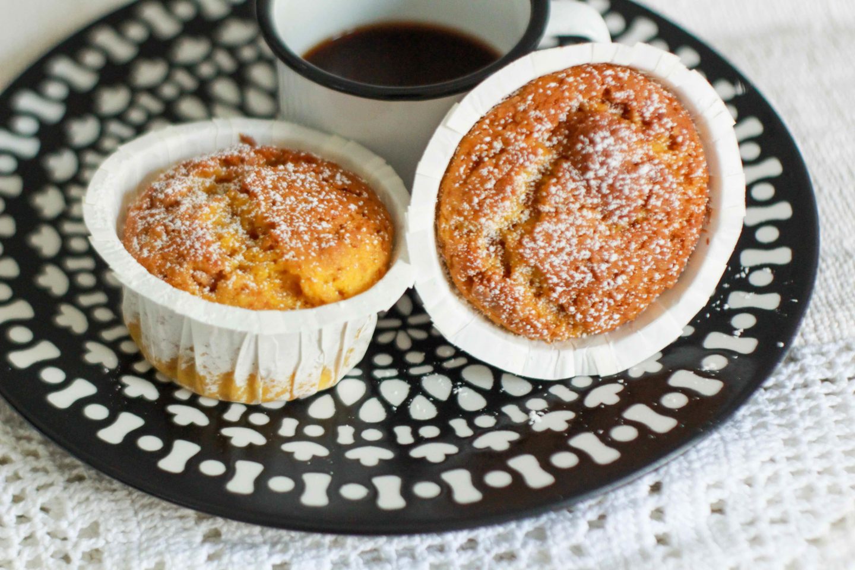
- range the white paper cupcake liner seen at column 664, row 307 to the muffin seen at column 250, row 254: 9.5 centimeters
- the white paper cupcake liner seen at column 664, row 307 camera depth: 29.2 centimeters
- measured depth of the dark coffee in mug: 31.4 centimeters
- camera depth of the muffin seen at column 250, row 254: 27.8 centimeters
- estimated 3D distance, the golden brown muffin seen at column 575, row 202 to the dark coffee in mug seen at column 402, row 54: 6.4 centimeters
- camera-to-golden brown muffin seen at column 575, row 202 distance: 28.1 centimeters
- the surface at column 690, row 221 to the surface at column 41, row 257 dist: 15.4 centimeters
